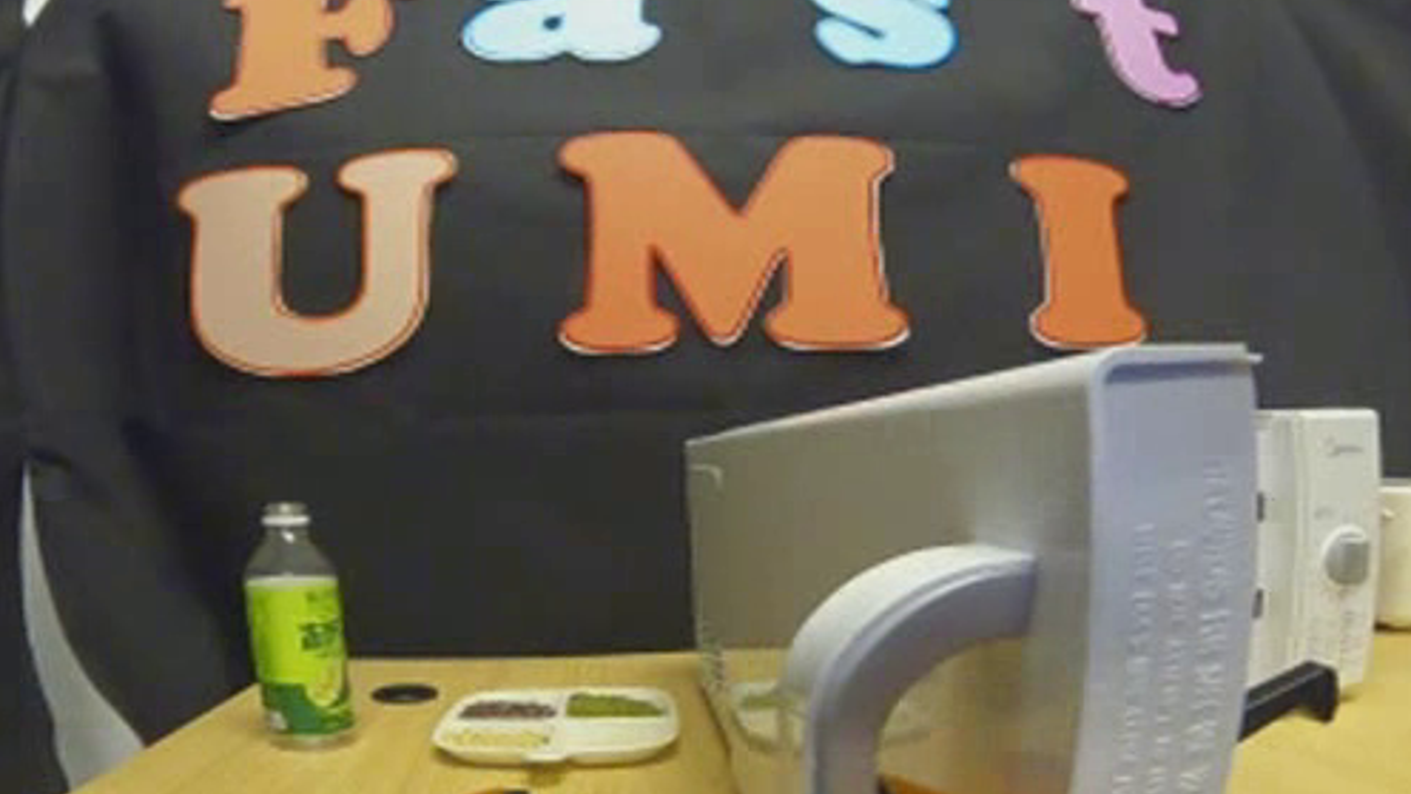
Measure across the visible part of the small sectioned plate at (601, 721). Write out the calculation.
Physical size ≈ 17.2 cm
Edges: (436, 724), (678, 724)
Apparent size = 678 - 436 = 242 px
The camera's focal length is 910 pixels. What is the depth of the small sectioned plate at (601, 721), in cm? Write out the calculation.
Depth = focal length · physical size / apparent size = 910 · 17.2 / 242 = 64.7 cm
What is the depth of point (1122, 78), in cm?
113.9
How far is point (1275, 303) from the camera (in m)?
1.131
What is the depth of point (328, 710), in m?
0.567
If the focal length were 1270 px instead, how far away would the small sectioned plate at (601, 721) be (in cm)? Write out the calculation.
Depth = focal length · physical size / apparent size = 1270 · 17.2 / 242 = 90.3 cm
